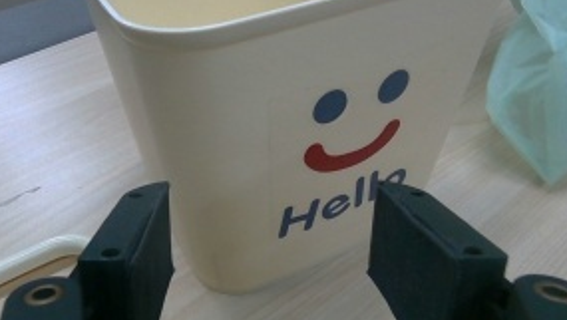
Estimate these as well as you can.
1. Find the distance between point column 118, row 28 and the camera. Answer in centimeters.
12.1cm
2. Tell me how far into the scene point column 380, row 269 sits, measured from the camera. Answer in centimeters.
10.2cm
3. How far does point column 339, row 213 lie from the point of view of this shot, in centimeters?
20.6cm
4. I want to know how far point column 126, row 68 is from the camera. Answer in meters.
0.142m
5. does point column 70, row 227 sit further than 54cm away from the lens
No
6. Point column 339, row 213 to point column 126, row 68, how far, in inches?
4.6in
